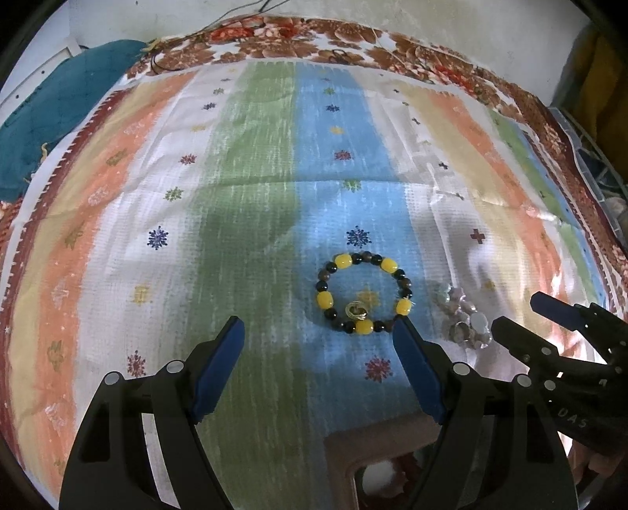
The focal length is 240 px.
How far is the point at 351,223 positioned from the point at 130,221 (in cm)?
22.8

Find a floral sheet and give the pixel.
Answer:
(298,39)

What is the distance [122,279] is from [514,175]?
621mm

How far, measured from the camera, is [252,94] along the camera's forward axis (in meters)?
0.316

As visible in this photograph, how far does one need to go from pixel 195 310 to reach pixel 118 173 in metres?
0.231

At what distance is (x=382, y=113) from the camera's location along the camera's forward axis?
1.081 feet

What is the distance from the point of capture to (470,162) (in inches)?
12.10

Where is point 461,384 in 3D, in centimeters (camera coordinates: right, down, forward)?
(4.8, 4.2, 6.2)

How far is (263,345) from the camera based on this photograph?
0.165 metres

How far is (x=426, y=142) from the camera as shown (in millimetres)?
307

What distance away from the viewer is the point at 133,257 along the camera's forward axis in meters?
0.176

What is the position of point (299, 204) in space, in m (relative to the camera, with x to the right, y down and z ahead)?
(-0.018, -0.052, 0.226)

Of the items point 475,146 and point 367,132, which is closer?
point 367,132

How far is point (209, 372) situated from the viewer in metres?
0.073

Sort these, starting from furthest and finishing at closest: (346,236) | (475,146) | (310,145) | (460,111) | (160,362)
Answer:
(460,111)
(475,146)
(310,145)
(346,236)
(160,362)

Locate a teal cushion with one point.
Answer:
(51,114)

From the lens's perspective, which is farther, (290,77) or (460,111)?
(460,111)

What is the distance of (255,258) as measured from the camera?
198 millimetres

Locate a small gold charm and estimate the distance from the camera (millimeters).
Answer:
[355, 311], 188 millimeters

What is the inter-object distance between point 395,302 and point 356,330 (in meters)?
0.043
